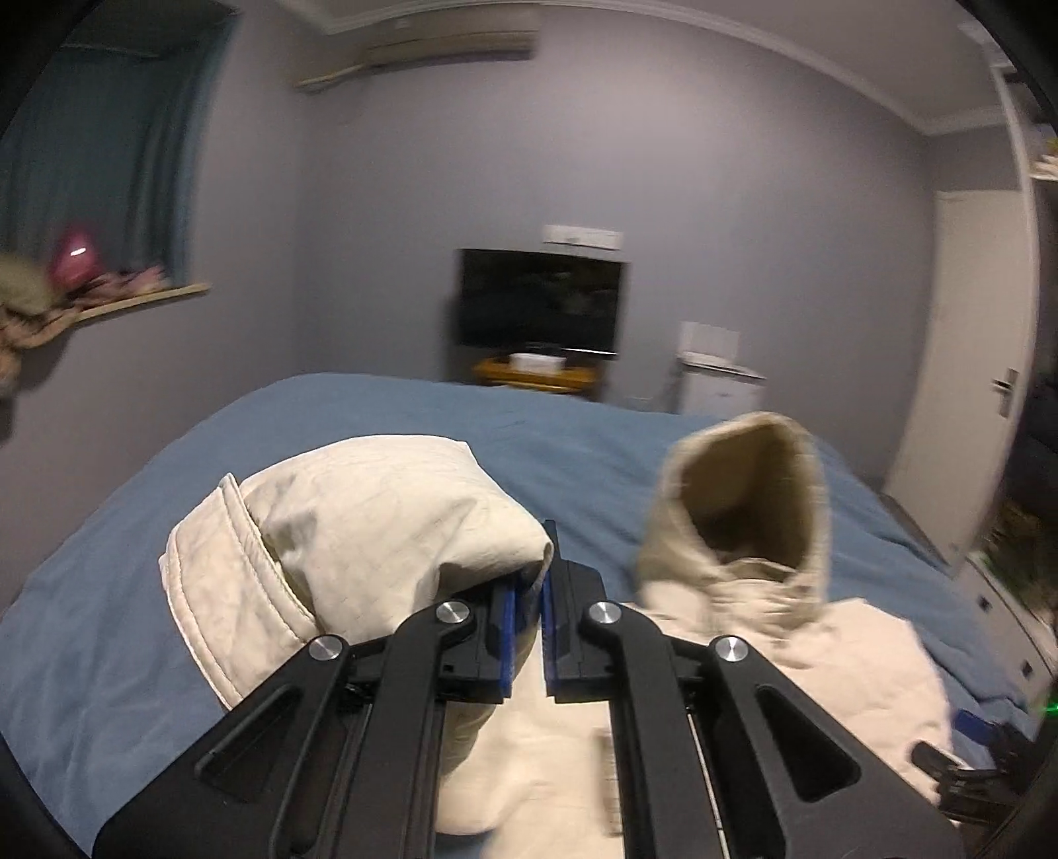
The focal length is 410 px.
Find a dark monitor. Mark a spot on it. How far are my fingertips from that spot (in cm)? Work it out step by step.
Where the fingertips would meet: pixel (529, 538), depth ≈ 13.1 cm
Dark monitor: pixel (520, 299), depth ≈ 163.9 cm
Forward = object depth − fingertip depth = 163.9 − 13.1 = 150.8 cm
Right of the fingertips ≈ -4.4 cm
Down from the fingertips ≈ -59.8 cm
Distance = √(forward² + right² + down²) = √(150.8² + (-4.4)² + (-59.8)²) = 162.3 cm
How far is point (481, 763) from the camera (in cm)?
24.6
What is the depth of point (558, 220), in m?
1.65
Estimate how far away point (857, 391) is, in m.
1.64
